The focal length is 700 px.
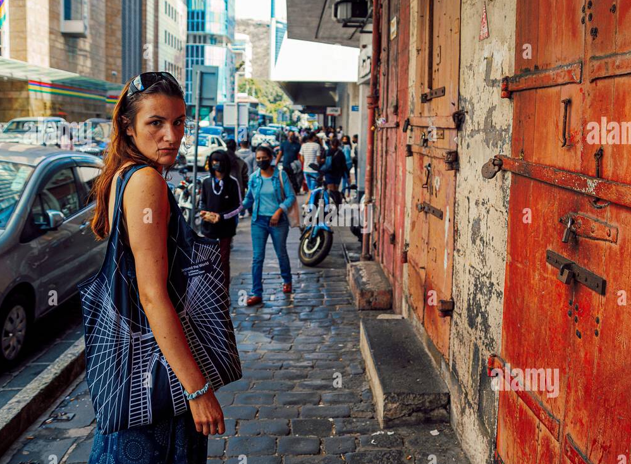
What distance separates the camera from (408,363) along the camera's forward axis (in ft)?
17.9

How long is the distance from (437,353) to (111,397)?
355cm

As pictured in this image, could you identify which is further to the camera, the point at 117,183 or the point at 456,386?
the point at 456,386

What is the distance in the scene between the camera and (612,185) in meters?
2.35

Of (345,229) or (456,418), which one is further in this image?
(345,229)

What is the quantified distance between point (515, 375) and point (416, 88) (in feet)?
13.1

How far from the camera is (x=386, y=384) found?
5.00 meters

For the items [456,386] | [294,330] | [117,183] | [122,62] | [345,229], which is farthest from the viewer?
[122,62]

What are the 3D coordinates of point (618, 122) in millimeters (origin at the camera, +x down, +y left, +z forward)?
(-376, -1037, 2382)

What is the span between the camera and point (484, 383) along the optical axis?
4.03 metres

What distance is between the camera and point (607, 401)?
2.42 m

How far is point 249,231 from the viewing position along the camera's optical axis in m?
15.7

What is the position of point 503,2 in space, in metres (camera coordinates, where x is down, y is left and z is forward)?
(-1.26, -1.04, 3.87)

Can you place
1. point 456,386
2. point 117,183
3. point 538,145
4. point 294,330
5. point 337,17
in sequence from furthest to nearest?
point 337,17
point 294,330
point 456,386
point 538,145
point 117,183

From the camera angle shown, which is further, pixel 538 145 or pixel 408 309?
pixel 408 309

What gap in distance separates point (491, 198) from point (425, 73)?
102 inches

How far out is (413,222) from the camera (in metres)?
6.73

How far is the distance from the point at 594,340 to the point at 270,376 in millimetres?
3926

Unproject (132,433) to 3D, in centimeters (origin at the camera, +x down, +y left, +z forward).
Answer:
(63, 58, 222)

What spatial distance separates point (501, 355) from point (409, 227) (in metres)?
3.37

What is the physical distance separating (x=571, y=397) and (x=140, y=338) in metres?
1.70

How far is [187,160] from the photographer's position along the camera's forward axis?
30.9 meters

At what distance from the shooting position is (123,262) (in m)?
2.22
